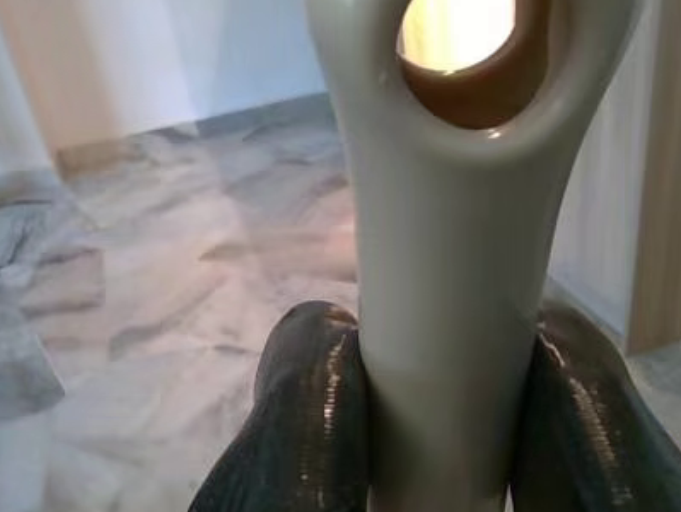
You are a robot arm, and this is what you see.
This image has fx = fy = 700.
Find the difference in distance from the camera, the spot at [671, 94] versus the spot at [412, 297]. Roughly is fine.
94 centimeters
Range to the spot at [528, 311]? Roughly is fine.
7 centimeters
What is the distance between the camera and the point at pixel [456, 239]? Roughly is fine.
7 centimeters
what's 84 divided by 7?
84 divided by 7 is 12.
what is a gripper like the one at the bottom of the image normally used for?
It's used for grasping and holding objects.
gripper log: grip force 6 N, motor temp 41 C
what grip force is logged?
6 N
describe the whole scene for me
Two dark, shiny gripper fingers are on either side of a smooth, pale, glossy object with a rounded hole near its top. Behind it is a marble-look floor in white, grey and brownish tones. Pale walls and a wood-toned vertical surface on the right are in the background.
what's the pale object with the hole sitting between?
It's between the two dark gripper fingers.
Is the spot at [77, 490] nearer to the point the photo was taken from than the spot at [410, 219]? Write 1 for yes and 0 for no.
0
